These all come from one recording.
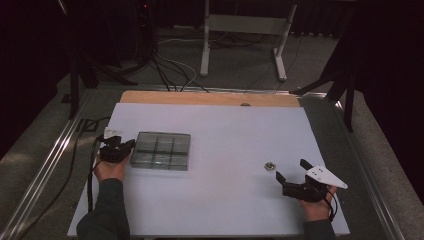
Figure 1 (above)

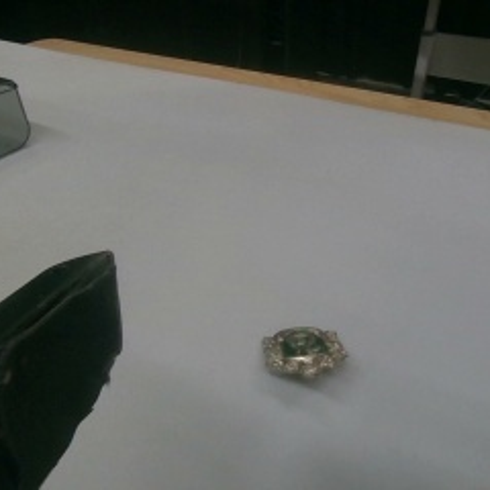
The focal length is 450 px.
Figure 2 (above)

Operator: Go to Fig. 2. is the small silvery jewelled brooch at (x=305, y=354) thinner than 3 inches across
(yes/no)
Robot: yes
